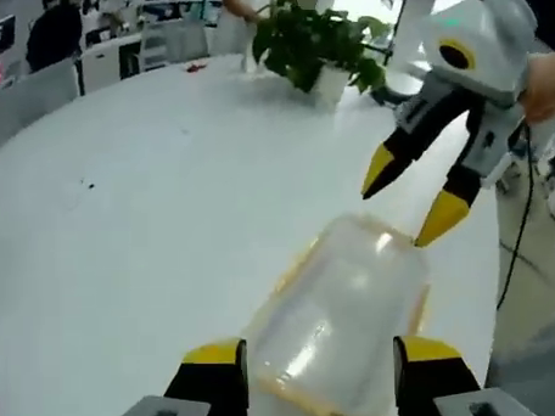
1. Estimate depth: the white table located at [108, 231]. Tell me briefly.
28.4 cm.
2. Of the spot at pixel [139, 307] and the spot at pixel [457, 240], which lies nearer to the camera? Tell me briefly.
the spot at pixel [139, 307]
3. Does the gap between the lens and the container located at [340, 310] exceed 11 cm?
yes
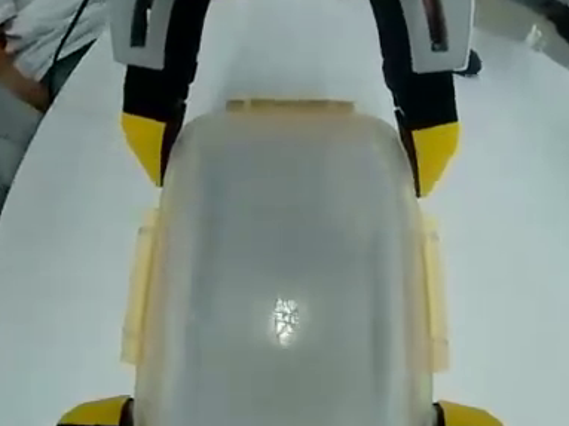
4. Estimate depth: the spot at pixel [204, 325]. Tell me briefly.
13.9 cm.
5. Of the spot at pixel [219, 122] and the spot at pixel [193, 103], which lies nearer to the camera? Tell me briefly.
the spot at pixel [219, 122]
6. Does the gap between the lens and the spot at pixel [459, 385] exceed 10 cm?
yes
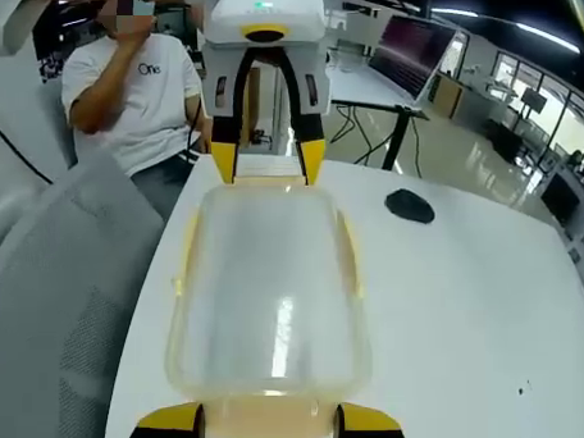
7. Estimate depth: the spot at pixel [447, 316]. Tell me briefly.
34.2 cm.
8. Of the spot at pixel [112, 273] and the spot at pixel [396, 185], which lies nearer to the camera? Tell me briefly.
the spot at pixel [112, 273]
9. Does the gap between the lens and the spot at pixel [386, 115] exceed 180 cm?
yes
